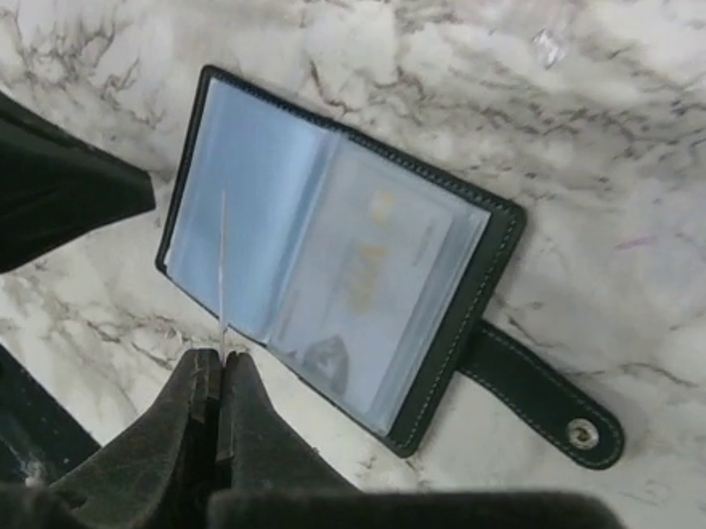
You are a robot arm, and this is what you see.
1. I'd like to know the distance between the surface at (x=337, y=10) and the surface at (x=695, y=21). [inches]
4.8 inches
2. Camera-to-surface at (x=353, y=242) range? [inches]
10.3 inches
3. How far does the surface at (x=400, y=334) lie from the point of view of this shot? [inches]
10.1 inches
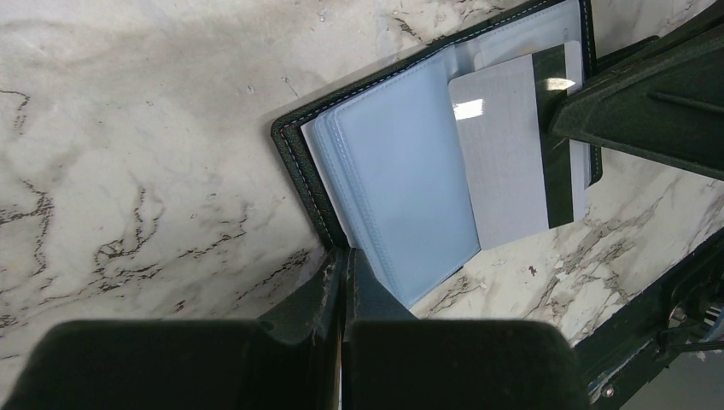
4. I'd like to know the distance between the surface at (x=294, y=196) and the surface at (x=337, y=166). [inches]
0.8 inches
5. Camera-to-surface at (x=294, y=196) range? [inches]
5.5 inches
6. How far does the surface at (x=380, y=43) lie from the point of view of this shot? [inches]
5.5 inches
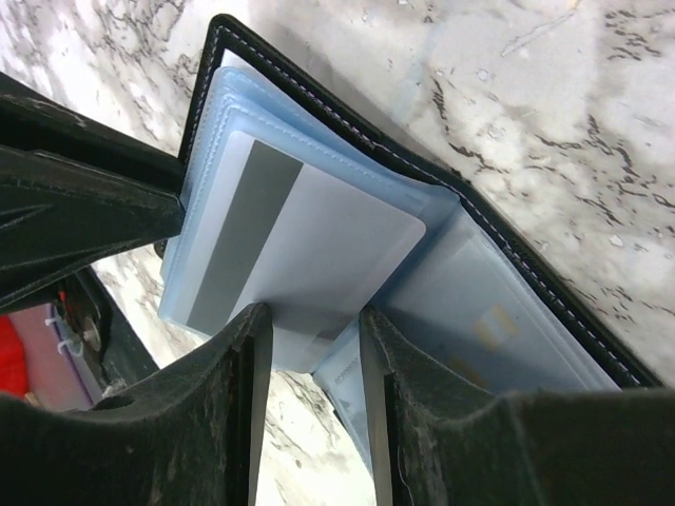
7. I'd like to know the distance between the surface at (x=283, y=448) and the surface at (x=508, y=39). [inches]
7.6 inches
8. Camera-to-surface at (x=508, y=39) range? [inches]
4.1 inches
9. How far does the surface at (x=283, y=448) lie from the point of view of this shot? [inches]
8.6 inches
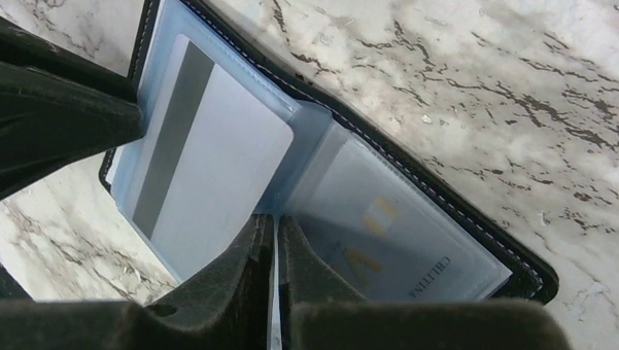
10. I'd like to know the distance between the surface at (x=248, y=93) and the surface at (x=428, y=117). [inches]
2.2 inches
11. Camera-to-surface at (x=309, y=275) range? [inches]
3.6 inches
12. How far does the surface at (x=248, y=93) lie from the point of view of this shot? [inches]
5.5 inches
